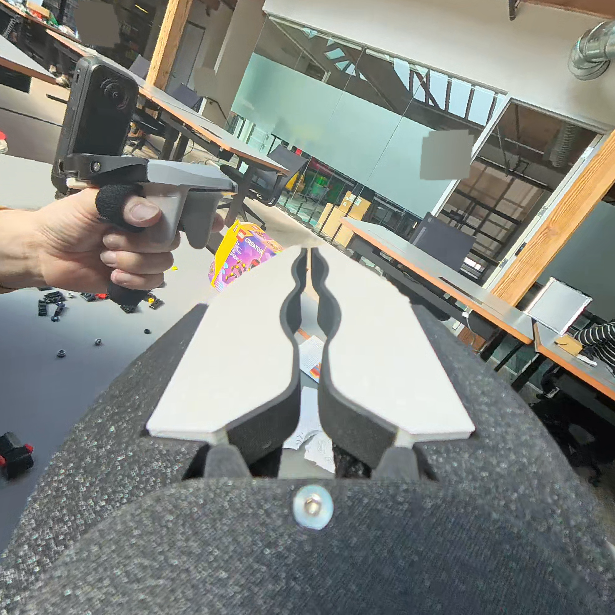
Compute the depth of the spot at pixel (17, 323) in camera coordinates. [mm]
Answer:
401 mm
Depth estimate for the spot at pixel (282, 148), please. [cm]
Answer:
361.2 cm
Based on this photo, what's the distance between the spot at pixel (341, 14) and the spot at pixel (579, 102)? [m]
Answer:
3.050 m
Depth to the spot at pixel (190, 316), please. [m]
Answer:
0.091 m
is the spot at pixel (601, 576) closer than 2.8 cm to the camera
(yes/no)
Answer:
no
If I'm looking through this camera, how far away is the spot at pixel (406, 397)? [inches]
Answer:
2.8 in
